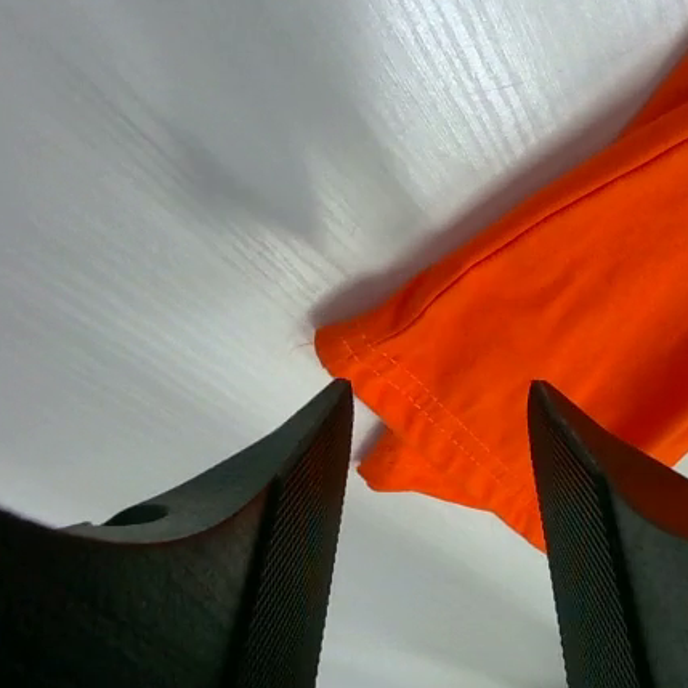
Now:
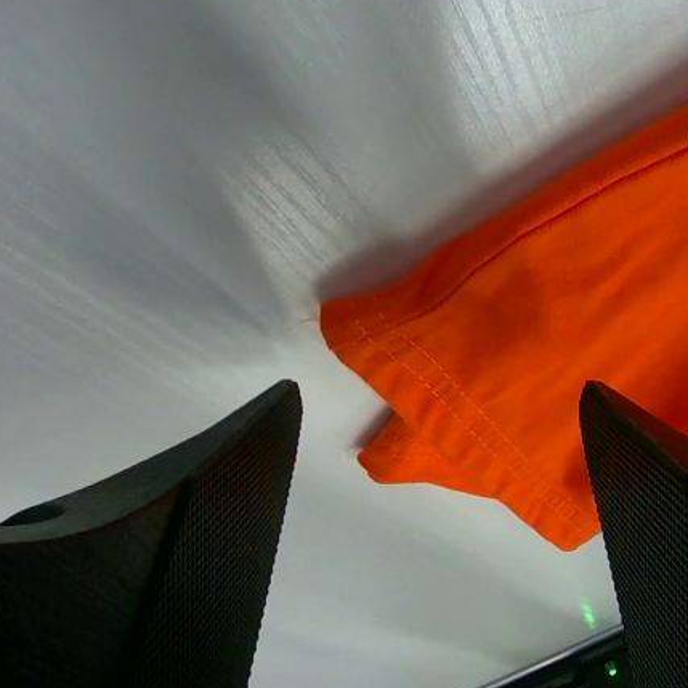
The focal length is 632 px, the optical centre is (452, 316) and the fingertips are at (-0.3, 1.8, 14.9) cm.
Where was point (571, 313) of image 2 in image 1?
[528, 332]
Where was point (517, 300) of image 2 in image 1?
[478, 321]
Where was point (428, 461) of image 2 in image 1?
[418, 469]
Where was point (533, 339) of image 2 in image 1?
[497, 355]
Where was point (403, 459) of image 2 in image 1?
[395, 468]
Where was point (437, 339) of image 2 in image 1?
[414, 357]
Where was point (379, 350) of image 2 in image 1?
[365, 368]
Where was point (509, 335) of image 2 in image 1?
[475, 353]
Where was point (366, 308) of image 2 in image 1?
[351, 331]
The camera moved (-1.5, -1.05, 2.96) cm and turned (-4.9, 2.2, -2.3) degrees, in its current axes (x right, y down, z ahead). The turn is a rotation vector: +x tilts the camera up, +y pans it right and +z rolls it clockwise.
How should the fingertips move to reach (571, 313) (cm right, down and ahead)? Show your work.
Same point in image 1: (528, 332)
Lens distortion: small
Corrected for the turn = (528, 332) rotated by (4.9, -2.2, 2.3) degrees = (504, 280)
Shift in x = 504 - 571 = -67 px
Pixels from centre = 504 - 452 = 52 px
Depth = (focal length * move right - pixels from centre * move ahead) / shift = (632 * (-1.5) - 52 * 2.96) / (-67) = (-948 - 153.92) / (-67) = -1101.92 / (-67) = 16.4 cm
Right of the camera = (x - centre x) * depth / focal length = (571 - 452) * 16.4 / 632 = 3.1 cm
Down from the camera = (y - centre y) * depth / focal length = (313 - 316) * 16.4 / 632 = -0.1 cm
Offset = (right, down, depth) - fingertips = (3.1, -0.1, 16.4) - (-0.3, 1.8, 14.9) = (3.4, -1.9, 1.5) cm
Between the fingers? no
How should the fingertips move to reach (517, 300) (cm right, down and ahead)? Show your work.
Same point in image 1: (478, 321)
Lens distortion: small
Corrected for the turn = (478, 321) rotated by (4.9, -2.2, 2.3) degrees = (455, 267)
Shift in x = 455 - 517 = -62 px
Pixels from centre = 455 - 452 = 3 px
Depth = (focal length * move right - pixels from centre * move ahead) / shift = (632 * (-1.5) - 3 * 2.96) / (-62) = (-948 - 8.88) / (-62) = -956.88 / (-62) = 15.4 cm
Right of the camera = (x - centre x) * depth / focal length = (517 - 452) * 15.4 / 632 = 1.6 cm
Down from the camera = (y - centre y) * depth / focal length = (300 - 316) * 15.4 / 632 = -0.4 cm
Offset = (right, down, depth) - fingertips = (1.6, -0.4, 15.4) - (-0.3, 1.8, 14.9) = (1.9, -2.2, 0.5) cm
Between the fingers? no
